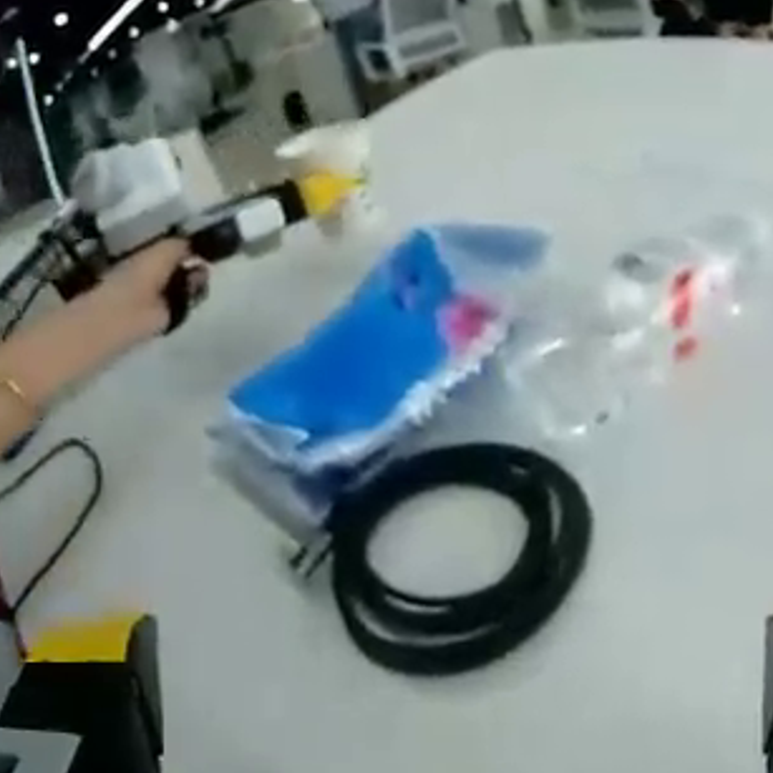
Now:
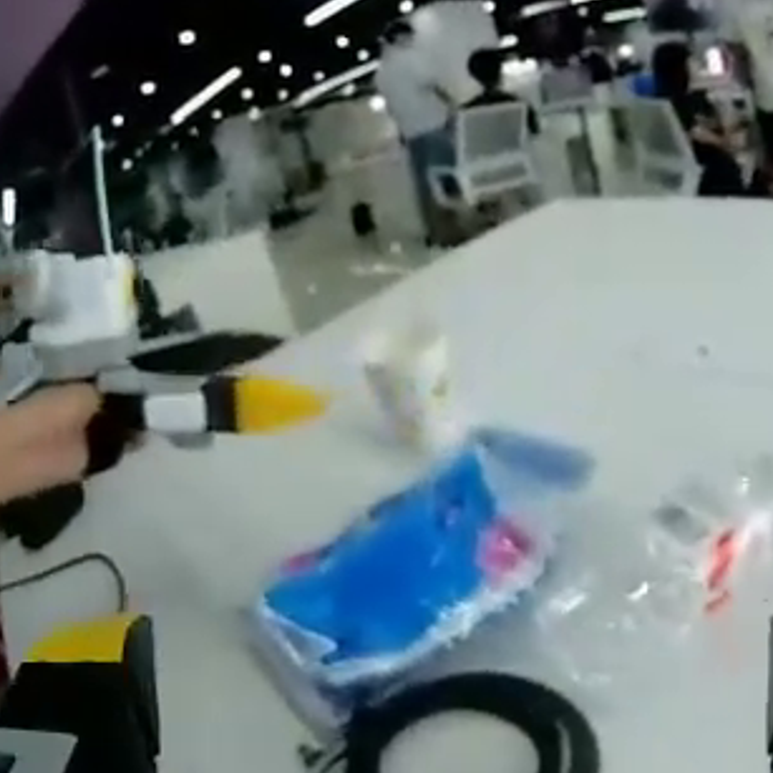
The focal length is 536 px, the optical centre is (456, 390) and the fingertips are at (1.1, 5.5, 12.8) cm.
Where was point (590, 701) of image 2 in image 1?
[569, 453]
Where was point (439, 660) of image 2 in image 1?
[413, 435]
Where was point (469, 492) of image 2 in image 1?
[425, 270]
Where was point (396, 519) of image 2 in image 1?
[355, 303]
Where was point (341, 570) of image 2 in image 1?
[305, 358]
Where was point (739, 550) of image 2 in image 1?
[698, 293]
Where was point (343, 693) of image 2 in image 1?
[321, 480]
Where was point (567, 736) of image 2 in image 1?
[555, 497]
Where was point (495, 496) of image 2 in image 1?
[452, 274]
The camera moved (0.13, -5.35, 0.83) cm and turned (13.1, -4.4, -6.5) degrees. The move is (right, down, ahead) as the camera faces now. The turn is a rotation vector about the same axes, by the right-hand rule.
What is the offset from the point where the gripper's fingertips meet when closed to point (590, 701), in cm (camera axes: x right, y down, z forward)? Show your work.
Same point in image 1: (569, 453)
Lens distortion: too large to triangulate
Depth: about 20.8 cm
Right of the camera: about 6.1 cm
Down from the camera: about 14.1 cm
From the fingertips = (right, down, depth) - fingertips = (6.1, 14.1, 20.8) - (1.1, 5.5, 12.8) = (5.0, 8.6, 8.0) cm
Between the fingers? no
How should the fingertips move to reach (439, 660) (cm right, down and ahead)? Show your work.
Same point in image 1: (413, 435)
Lens distortion: too large to triangulate
Depth: about 24.7 cm
Right of the camera: about -0.9 cm
Down from the camera: about 13.7 cm
From the fingertips = (right, down, depth) - fingertips = (-0.9, 13.7, 24.7) - (1.1, 5.5, 12.8) = (-2.0, 8.2, 11.9) cm
Between the fingers? no
